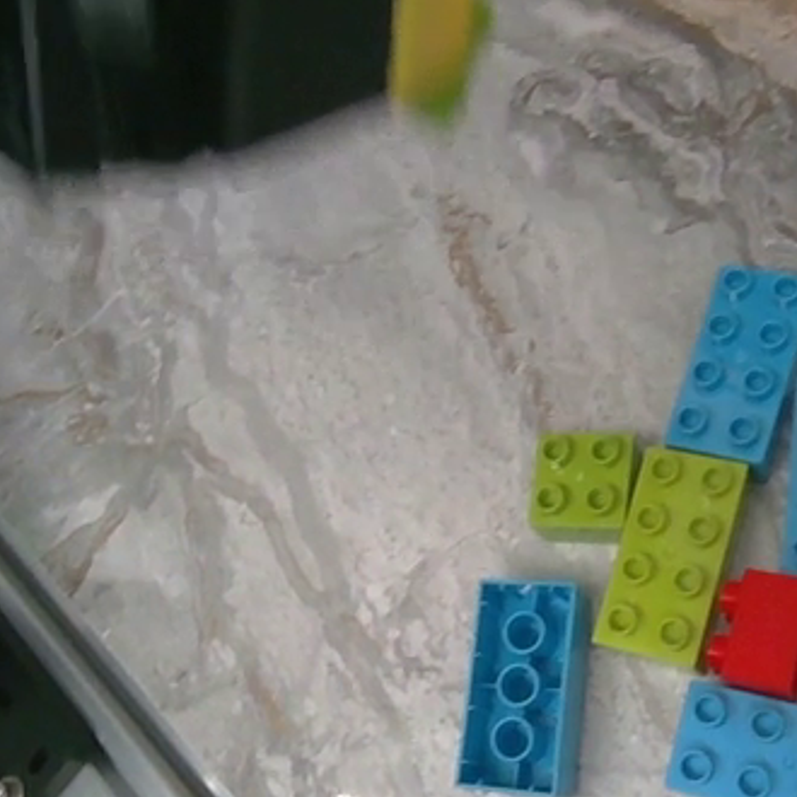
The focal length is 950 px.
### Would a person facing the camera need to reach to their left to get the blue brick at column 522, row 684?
Yes.

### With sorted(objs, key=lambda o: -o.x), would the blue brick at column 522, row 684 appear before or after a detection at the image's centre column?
Before.

